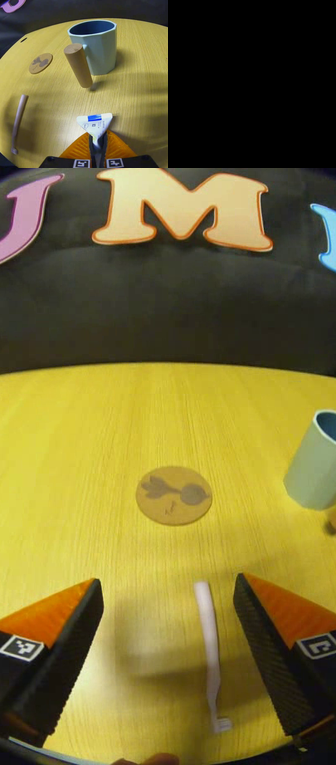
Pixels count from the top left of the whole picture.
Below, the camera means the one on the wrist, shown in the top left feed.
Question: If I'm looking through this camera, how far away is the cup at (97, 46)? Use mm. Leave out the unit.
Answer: 128

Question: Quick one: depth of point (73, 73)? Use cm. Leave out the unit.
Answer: 21.3

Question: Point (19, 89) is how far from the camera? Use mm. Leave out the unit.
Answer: 238

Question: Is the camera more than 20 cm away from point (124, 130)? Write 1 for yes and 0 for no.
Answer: 0

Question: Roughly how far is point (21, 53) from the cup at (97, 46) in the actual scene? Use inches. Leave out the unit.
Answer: 16.2

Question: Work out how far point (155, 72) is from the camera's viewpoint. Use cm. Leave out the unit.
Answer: 16.3

